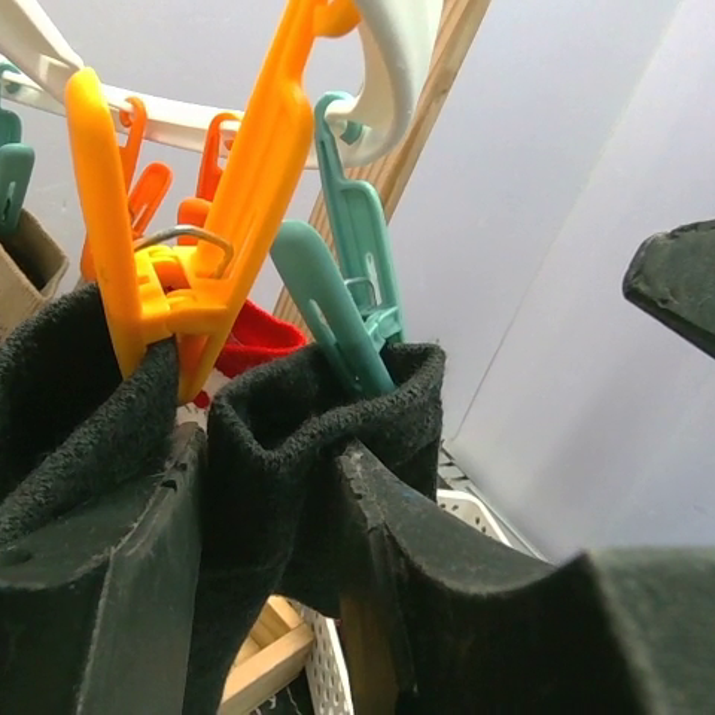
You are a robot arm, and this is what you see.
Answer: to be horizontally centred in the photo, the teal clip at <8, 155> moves right.
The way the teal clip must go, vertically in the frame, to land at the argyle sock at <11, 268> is down.
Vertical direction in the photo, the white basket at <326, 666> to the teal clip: up.
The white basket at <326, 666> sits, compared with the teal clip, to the right in the photo.
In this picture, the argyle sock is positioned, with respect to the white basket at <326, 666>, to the left.
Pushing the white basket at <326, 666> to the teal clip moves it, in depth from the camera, closer
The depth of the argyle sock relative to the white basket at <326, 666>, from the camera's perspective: closer.
